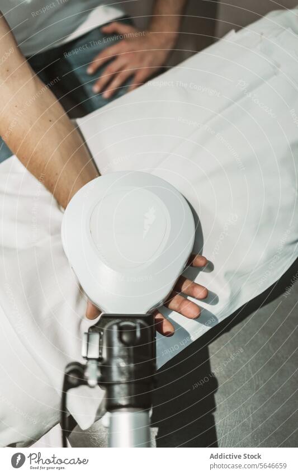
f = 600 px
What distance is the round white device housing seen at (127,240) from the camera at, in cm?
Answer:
around 65.5 cm
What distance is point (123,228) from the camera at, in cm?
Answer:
around 65.9 cm
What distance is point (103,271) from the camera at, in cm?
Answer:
around 64.4 cm
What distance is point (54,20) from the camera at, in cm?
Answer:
around 83.7 cm
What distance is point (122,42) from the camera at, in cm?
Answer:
around 85.4 cm
